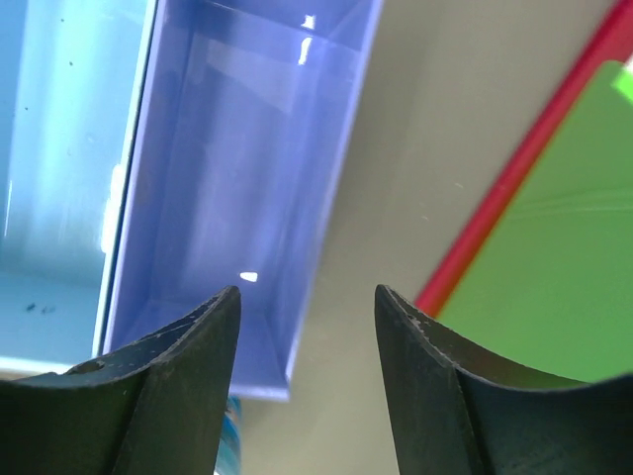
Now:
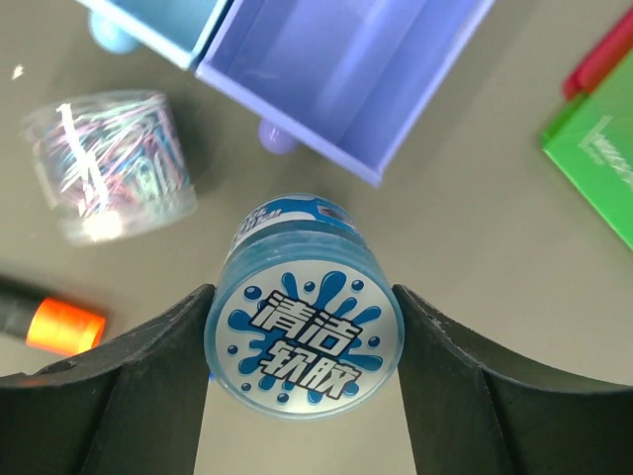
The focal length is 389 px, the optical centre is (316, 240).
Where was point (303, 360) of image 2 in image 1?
out of view
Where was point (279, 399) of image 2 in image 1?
out of view
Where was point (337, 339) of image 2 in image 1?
out of view
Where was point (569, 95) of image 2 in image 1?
hidden
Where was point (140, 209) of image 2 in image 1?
out of view
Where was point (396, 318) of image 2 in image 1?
moved
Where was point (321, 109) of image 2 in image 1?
hidden
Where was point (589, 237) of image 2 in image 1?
hidden
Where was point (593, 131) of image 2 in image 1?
hidden
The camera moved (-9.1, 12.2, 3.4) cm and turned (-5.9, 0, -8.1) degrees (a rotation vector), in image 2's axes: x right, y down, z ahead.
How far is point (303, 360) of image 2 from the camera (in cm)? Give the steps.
Match in image 1: out of view, so can't triangulate
Depth ≈ 11.7 cm
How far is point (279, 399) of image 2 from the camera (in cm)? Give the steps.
Match in image 1: out of view, so can't triangulate
Depth ≈ 12.1 cm
